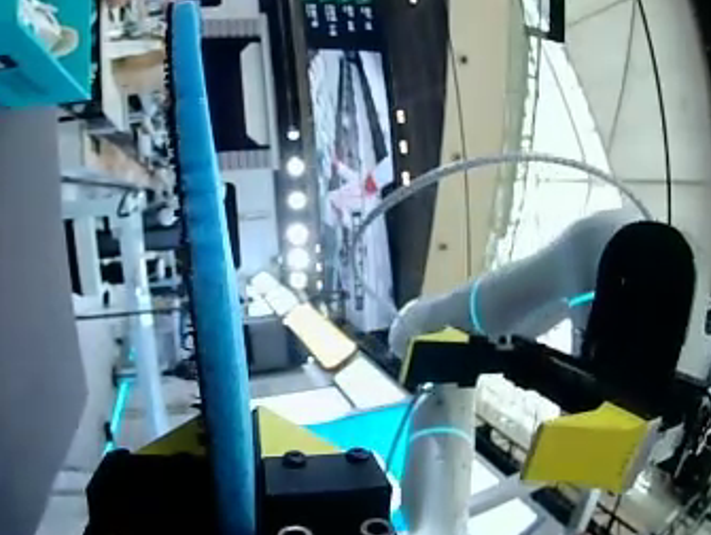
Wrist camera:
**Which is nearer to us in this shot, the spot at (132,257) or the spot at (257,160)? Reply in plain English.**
The spot at (132,257) sits closer.

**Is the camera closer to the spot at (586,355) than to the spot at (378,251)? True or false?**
true

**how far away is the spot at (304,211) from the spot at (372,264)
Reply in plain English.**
Roughly 132 cm.

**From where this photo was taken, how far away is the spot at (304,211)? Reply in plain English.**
Maybe 672 cm.

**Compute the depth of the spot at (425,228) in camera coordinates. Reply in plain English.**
648 cm from the camera.

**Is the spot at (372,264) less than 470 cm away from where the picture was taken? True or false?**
false

